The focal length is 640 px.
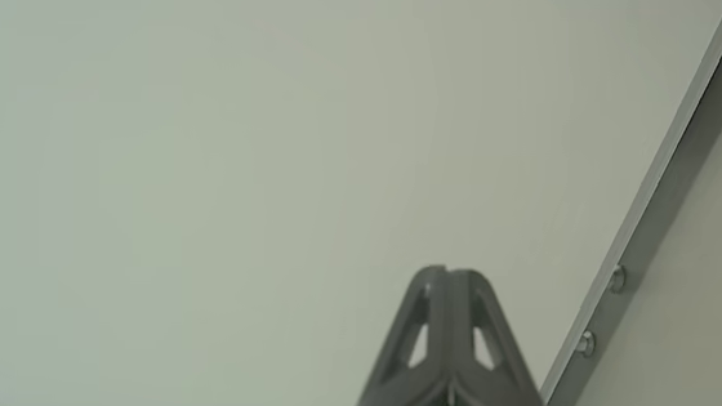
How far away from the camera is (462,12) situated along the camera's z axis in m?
0.618

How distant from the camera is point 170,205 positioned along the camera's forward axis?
0.690 metres

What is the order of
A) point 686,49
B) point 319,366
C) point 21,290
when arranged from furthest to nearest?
point 319,366, point 21,290, point 686,49

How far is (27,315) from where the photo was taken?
2.402ft

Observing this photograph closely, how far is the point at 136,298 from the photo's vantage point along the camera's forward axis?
0.736 meters

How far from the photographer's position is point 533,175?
70.0cm

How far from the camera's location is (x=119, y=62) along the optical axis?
2.033ft

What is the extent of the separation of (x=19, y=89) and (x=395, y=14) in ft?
1.175

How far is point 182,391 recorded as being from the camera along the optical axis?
2.644 ft

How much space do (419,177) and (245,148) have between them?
186 mm

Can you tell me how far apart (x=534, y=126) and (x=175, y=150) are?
0.375 metres

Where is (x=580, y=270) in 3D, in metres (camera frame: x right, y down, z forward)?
(0.274, 0.084, 0.762)

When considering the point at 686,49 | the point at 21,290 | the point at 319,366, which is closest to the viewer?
the point at 686,49

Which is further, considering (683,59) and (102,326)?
(102,326)

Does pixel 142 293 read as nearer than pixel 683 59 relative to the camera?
No

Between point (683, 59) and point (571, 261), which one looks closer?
point (683, 59)

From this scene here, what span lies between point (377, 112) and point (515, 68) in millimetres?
149

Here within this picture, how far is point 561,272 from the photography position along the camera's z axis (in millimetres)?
763

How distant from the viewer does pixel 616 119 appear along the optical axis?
0.674 meters

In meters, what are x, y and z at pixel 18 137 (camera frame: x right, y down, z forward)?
(-0.328, -0.062, 0.643)

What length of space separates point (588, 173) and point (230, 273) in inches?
16.72

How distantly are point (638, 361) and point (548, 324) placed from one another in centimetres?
12.3

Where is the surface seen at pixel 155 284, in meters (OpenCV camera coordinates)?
(-0.229, 0.093, 0.731)
